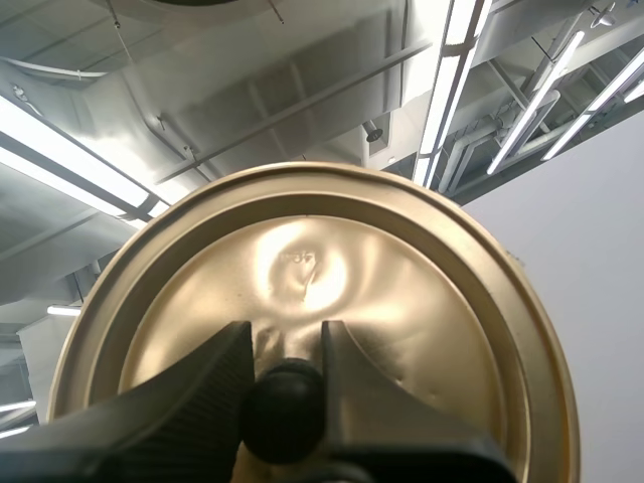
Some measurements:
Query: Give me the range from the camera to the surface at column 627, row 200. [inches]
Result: The surface at column 627, row 200 sits about 24.2 inches away.
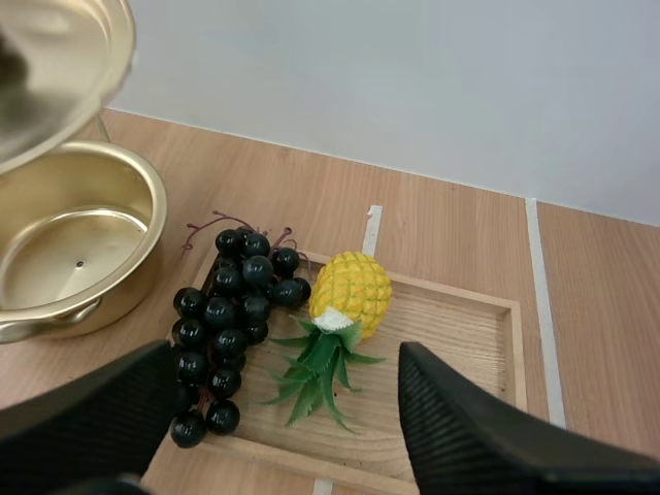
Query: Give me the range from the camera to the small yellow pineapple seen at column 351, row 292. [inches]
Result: The small yellow pineapple seen at column 351, row 292 sits about 10.7 inches away.
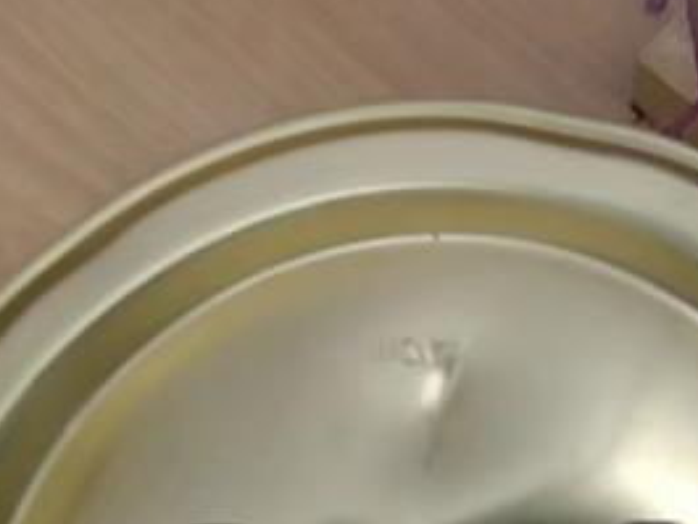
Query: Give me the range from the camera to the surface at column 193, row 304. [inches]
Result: The surface at column 193, row 304 sits about 6.2 inches away.
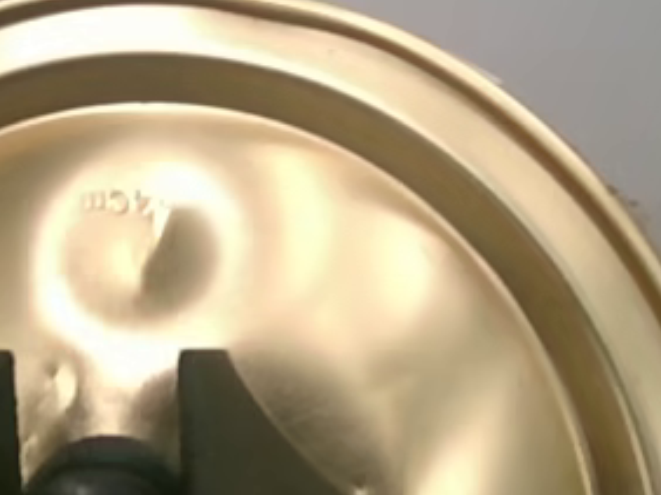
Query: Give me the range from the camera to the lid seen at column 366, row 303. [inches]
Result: The lid seen at column 366, row 303 sits about 5.7 inches away.
